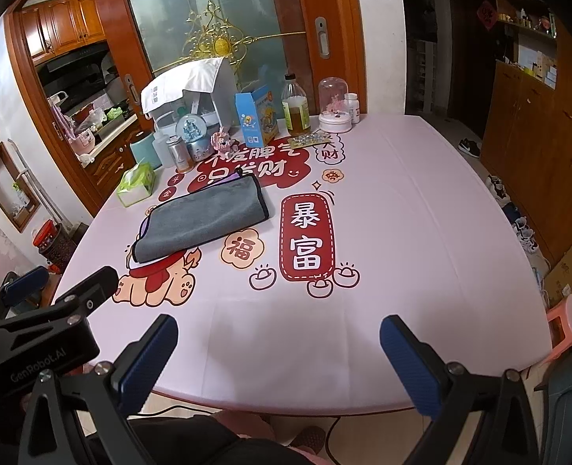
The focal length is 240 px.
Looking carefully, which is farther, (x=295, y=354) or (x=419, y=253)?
(x=419, y=253)

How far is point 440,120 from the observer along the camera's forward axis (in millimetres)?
2429

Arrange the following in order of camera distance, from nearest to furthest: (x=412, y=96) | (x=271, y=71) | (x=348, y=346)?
(x=348, y=346)
(x=271, y=71)
(x=412, y=96)

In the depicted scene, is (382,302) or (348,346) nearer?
(348,346)

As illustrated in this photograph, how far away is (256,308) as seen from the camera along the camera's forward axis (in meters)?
0.35

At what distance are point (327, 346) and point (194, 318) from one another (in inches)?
8.28

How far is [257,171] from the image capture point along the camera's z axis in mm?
606

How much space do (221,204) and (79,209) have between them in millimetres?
1464

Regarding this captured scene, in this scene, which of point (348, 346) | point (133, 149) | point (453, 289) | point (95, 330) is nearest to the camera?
point (348, 346)

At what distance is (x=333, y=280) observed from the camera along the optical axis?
36.4 cm

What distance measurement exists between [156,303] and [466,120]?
3675 mm

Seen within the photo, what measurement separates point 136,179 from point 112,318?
41.5 cm

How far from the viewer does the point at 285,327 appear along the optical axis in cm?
32.4

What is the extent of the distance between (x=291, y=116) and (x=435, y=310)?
62.4 centimetres

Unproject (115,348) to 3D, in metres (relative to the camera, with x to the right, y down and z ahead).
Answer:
(-0.309, 0.206, 0.318)

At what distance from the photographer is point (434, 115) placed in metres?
2.56

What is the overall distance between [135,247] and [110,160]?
150.3 centimetres

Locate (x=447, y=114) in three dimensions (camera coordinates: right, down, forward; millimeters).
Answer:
(2272, -1689, 2526)

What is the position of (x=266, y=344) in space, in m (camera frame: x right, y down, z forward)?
(-0.026, 0.155, 0.310)

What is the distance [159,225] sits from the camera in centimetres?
50.5

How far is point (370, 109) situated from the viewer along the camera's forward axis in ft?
2.63

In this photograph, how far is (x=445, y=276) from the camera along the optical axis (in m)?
0.33

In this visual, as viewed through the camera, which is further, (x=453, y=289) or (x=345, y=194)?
(x=345, y=194)
